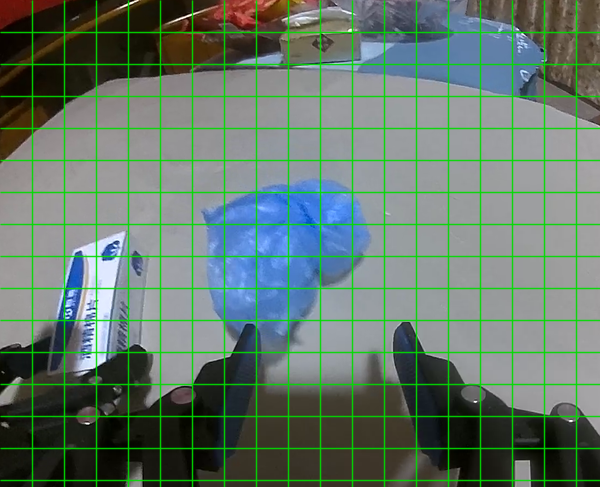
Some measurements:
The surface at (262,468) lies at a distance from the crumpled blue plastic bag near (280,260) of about 10.1 cm.
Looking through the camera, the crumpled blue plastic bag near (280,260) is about 15.6 cm away.
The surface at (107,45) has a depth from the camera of 100.3 cm.
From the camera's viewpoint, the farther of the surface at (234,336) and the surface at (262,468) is the surface at (234,336).
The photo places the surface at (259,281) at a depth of 15.3 cm.
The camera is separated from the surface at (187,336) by 18.8 cm.
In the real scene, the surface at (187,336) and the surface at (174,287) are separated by 4.2 cm, point to point.
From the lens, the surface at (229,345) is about 18.0 cm away.
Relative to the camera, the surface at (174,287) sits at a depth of 21.6 cm.
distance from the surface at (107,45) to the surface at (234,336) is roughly 138.8 cm
